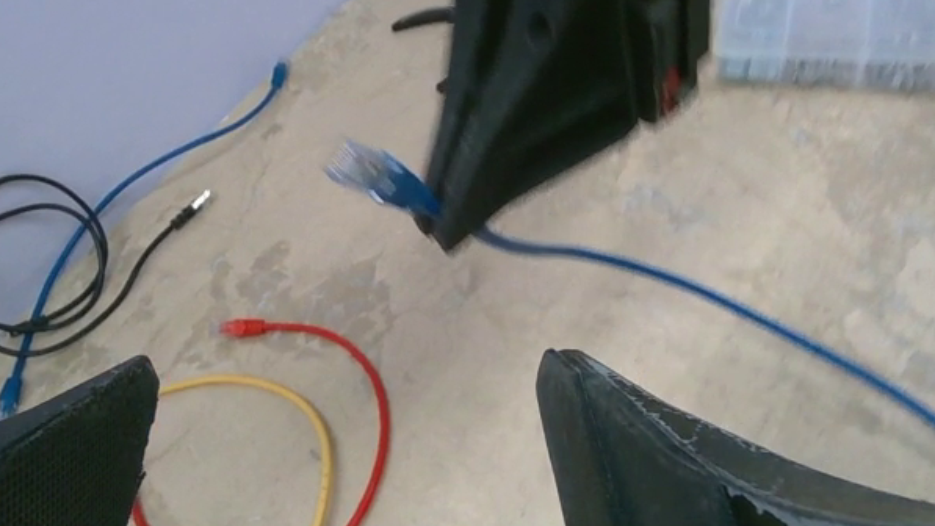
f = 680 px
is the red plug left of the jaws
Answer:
yep
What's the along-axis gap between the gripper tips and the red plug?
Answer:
roughly 217 mm
